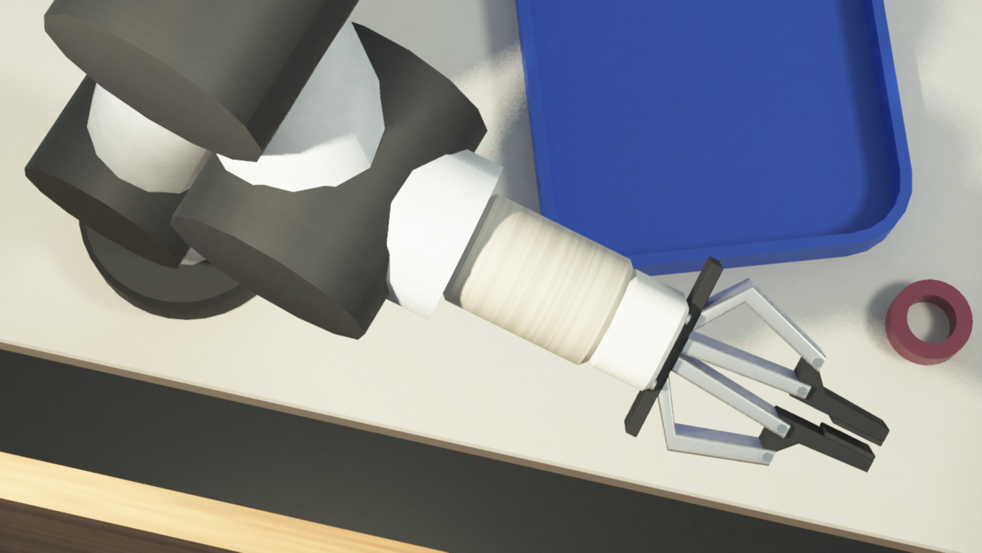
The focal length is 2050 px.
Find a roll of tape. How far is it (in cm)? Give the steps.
Pixel: (941, 300)
Edges: (898, 353), (959, 291)
Apparent span = √((959 - 898)² + (353 - 291)²) = 87 px
Physical span ≈ 5.7 cm
Depth = focal length × physical span / apparent span = 2050 × 5.7 / 87 = 134.3 cm
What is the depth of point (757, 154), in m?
1.36
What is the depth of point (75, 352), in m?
1.33
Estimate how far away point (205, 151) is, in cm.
102.4
